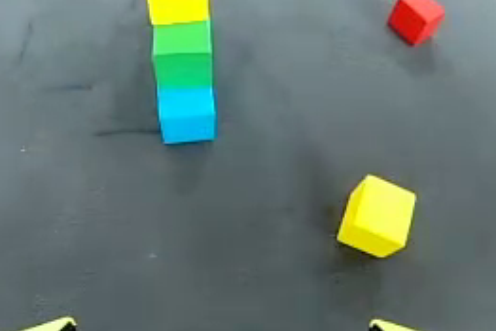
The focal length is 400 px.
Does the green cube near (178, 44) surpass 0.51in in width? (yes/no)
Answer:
Yes
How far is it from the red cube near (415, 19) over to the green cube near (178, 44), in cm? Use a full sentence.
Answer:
Measured point to point, the red cube near (415, 19) and the green cube near (178, 44) are 18.8cm apart.
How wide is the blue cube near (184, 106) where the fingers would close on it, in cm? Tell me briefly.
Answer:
The true width of the blue cube near (184, 106) is 3.0cm.
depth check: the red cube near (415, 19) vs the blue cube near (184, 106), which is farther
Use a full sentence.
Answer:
Of the pair the red cube near (415, 19) and the blue cube near (184, 106), the one farther out is the red cube.
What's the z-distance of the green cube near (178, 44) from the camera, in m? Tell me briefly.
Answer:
The green cube near (178, 44) sits 0.192m from the camera.
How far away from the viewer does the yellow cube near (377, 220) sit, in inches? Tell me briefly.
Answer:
The yellow cube near (377, 220) is at a depth of 7.6in.
